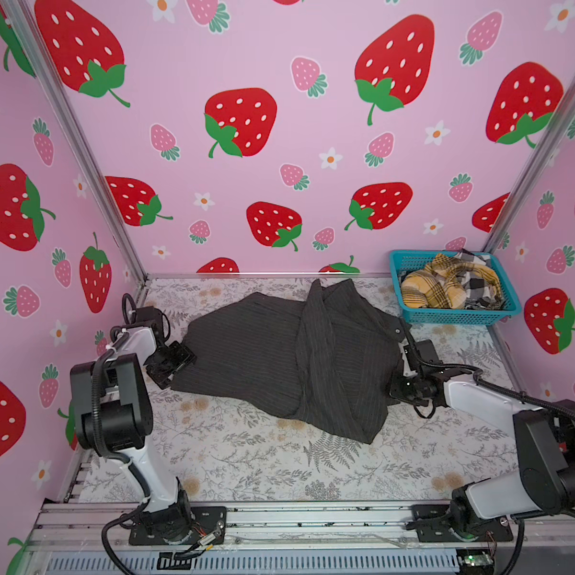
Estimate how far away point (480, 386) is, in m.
0.60
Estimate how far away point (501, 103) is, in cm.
84.7
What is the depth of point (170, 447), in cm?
86.6
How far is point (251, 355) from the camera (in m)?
1.03
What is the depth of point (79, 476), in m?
0.84
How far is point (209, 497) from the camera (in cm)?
79.4
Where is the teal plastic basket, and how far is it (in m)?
(402, 260), 1.181 m
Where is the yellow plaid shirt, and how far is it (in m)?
(436, 285), 1.065 m
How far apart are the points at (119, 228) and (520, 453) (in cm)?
112.8
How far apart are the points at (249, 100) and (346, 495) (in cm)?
95.5
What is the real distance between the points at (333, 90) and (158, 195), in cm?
56.2
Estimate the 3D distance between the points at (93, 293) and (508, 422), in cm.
100.5
